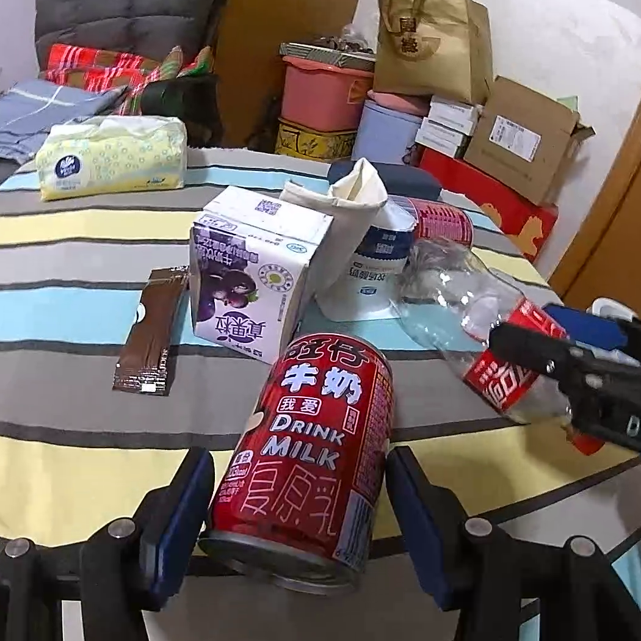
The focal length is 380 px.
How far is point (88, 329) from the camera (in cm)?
17.1
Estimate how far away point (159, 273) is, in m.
0.208
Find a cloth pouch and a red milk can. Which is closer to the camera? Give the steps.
Cloth pouch: at (342, 215), depth ≈ 15.5 cm
Red milk can: at (306, 459), depth ≈ 9.5 cm
Compare the depths: 9.5 < 15.5
Closer: red milk can
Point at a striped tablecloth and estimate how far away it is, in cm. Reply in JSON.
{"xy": [0, 410], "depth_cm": 12.8}
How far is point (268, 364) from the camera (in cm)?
18.2
